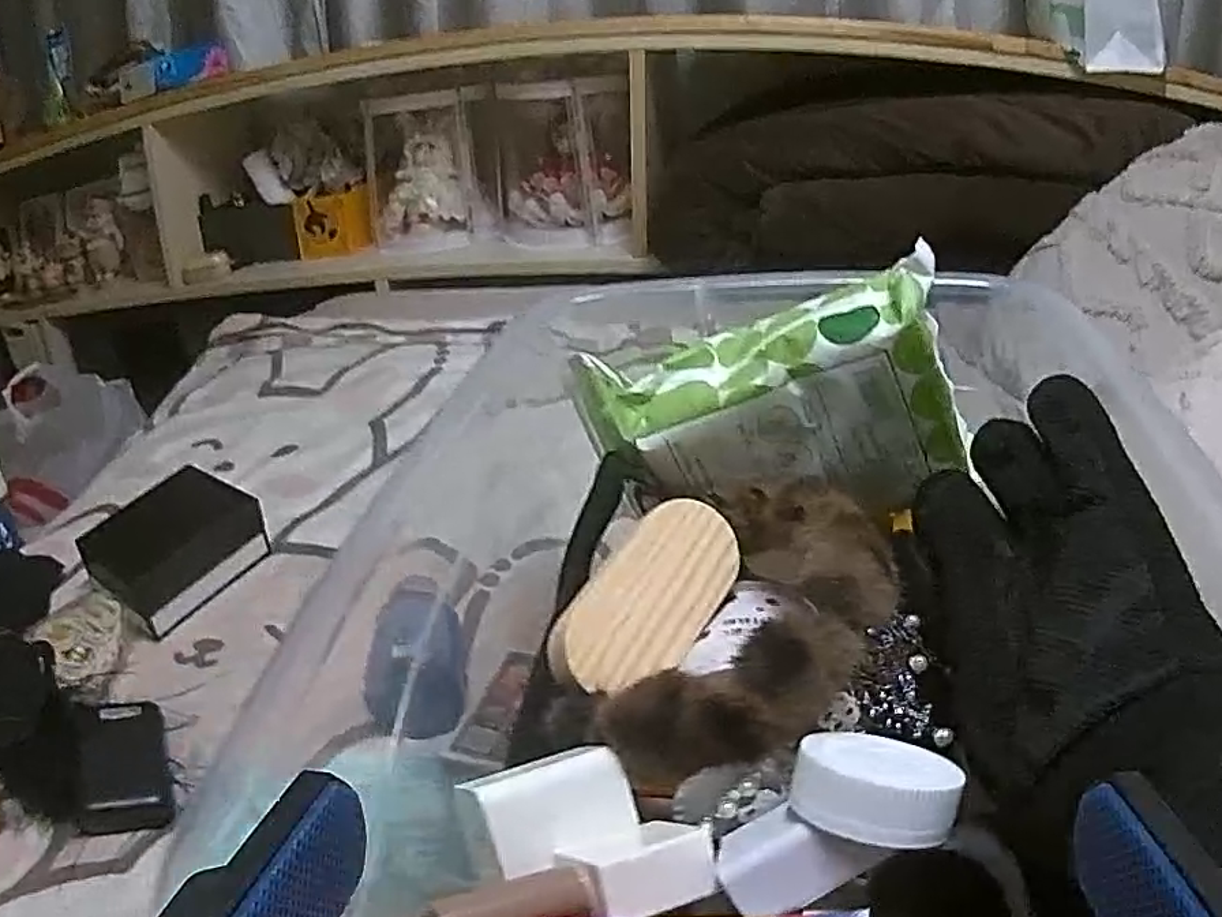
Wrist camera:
Question: Suppose a leash fixed at the camera lets a toy go as far as the black glove near (1072, 610) at most. Could the toy get to the green wipes pack near (786, 405)?
Answer: No

Question: In a coordinate system for this image where y increases upward, would the green wipes pack near (786, 405) get a lower y value than the black glove near (1072, 610)?
Answer: No

Question: In this frame rotated by 180 degrees, is the black glove near (1072, 610) to the right or left of the green wipes pack near (786, 405)?
Answer: Left

Question: If the gripper ignored the item closer to the image's bottom edge, which of the green wipes pack near (786, 405) or the wooden brush near (643, 610) would it pick?
Answer: The green wipes pack

Question: Would sliding the green wipes pack near (786, 405) leftward in the image start closing the horizontal gap to the black glove near (1072, 610)?
Answer: No

